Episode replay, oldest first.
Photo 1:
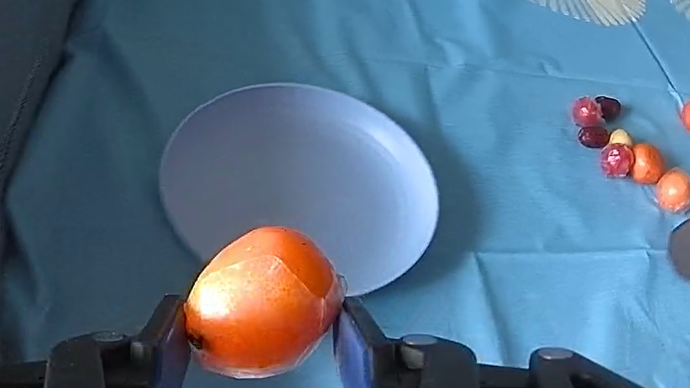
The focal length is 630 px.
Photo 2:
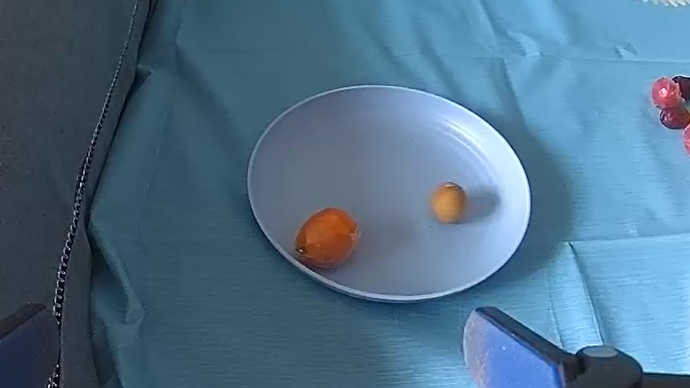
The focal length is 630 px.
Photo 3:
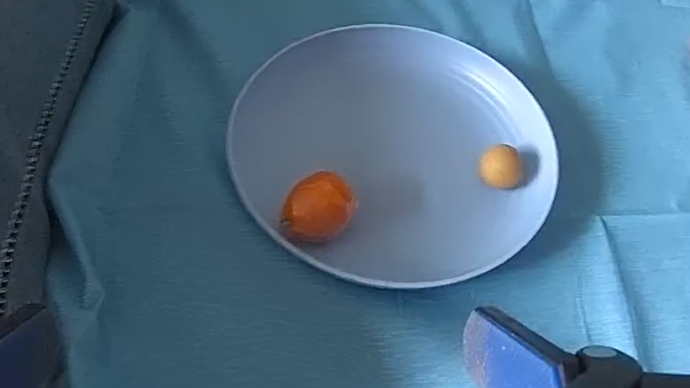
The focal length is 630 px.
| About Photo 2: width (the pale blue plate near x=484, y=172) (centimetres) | 20.1 |
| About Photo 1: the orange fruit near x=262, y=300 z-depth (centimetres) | 13.4 |
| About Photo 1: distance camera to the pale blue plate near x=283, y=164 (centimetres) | 47.8 |
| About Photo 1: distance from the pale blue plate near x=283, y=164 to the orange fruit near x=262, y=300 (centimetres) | 34.5 |
